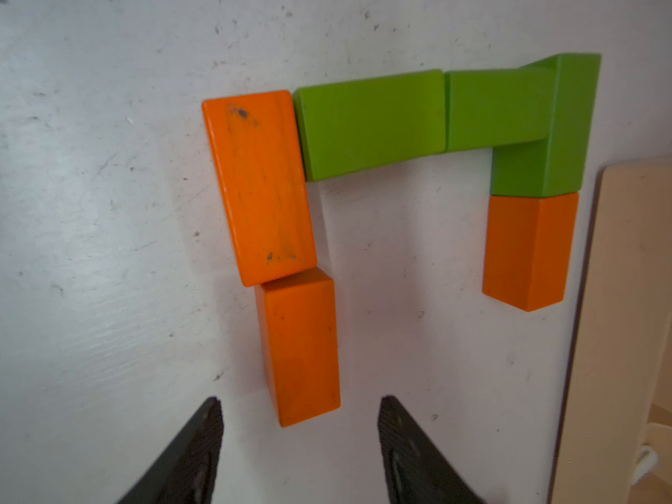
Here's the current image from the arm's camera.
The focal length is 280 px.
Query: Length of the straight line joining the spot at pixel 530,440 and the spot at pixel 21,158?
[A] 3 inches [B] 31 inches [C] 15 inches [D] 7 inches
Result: C
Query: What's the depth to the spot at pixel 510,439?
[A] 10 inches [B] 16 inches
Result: A
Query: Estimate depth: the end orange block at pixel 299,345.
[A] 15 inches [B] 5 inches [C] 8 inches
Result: B
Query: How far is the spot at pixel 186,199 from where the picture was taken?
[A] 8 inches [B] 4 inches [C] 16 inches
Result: B
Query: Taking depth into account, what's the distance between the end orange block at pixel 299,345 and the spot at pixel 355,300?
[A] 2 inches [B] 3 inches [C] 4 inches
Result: A
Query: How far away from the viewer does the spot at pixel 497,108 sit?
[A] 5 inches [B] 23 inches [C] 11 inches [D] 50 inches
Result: A
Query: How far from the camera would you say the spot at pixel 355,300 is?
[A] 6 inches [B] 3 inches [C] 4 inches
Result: A
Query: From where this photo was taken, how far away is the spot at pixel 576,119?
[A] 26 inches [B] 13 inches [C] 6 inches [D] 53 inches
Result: C
